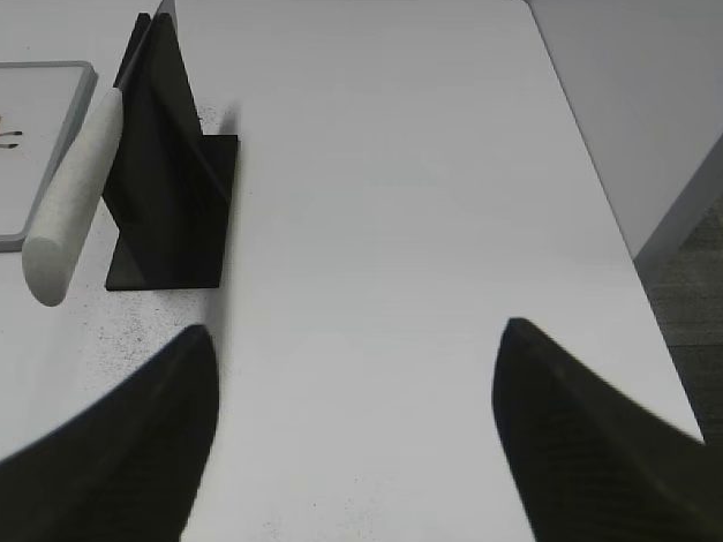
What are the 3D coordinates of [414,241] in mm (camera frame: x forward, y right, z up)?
(433, 41, 23)

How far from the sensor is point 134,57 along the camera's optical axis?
1.168ft

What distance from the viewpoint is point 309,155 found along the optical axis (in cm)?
48.6

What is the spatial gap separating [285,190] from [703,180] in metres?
0.298

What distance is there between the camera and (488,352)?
1.248 ft

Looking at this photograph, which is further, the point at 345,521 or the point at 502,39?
the point at 502,39

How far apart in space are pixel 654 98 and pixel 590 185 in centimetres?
9.2

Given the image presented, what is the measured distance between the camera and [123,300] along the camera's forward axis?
401 millimetres

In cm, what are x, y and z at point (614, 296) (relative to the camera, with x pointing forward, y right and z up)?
(40.7, 18.1, -1.8)

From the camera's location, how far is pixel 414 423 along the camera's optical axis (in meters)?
0.354

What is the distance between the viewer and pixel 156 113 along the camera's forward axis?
36.5 centimetres

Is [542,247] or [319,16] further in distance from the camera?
[319,16]

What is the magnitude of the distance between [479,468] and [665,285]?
1.076 m

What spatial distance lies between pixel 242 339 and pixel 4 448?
0.150 metres

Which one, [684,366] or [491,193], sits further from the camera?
[684,366]

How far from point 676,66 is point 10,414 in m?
0.475

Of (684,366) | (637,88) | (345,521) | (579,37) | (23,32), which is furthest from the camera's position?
(684,366)

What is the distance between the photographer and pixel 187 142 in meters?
0.395

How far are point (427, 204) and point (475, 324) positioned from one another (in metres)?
0.113

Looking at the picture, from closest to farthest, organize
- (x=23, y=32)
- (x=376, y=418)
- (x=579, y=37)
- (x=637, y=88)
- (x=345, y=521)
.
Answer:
(x=345, y=521) < (x=376, y=418) < (x=637, y=88) < (x=579, y=37) < (x=23, y=32)

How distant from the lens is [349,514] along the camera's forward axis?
0.324 metres

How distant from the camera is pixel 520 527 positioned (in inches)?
12.64

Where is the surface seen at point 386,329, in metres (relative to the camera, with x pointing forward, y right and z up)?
(0.391, 0.017, -0.040)
